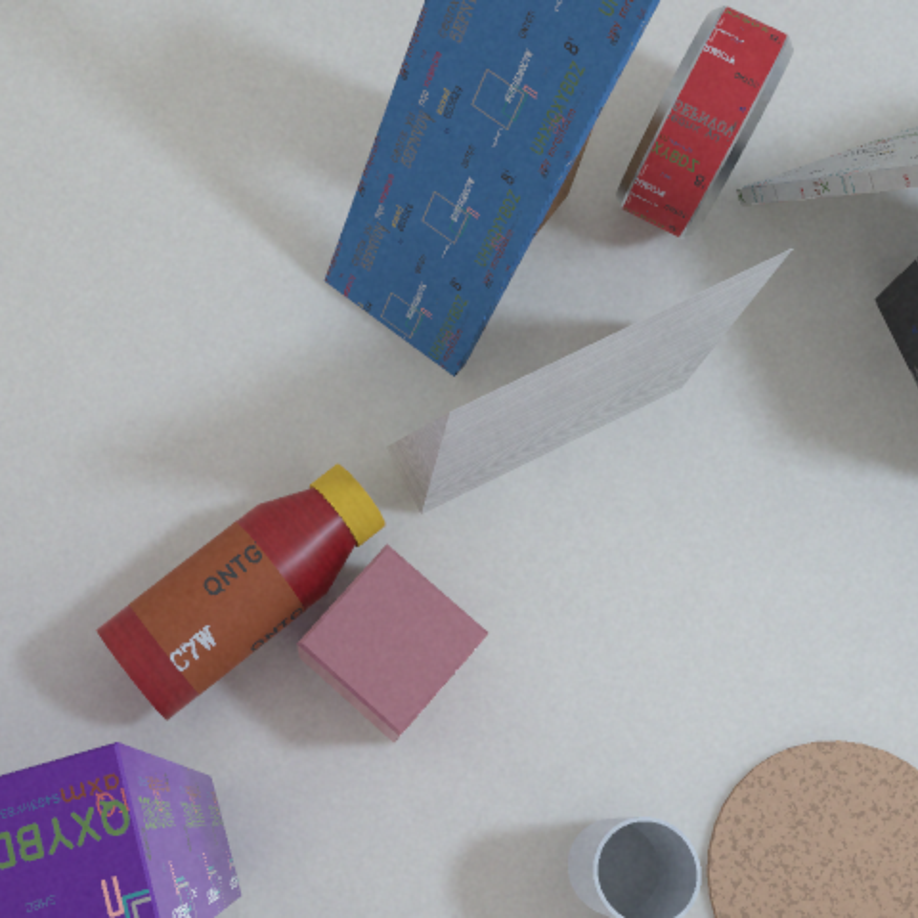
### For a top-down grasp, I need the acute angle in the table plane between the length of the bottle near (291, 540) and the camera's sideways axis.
40°.

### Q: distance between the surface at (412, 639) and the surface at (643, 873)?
5.0 inches.

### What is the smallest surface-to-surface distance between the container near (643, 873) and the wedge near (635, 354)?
5.2 inches.

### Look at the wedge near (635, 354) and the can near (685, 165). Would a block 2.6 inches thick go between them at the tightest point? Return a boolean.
False

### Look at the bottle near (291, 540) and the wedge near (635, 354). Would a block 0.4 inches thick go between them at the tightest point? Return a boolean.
True

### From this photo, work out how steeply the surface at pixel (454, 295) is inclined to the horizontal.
68°.

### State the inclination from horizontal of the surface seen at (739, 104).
16°.

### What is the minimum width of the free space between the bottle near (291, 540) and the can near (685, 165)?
5.9 inches.

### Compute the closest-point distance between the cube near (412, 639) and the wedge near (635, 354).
1.0 inches.

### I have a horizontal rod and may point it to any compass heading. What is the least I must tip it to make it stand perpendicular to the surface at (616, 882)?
90°.

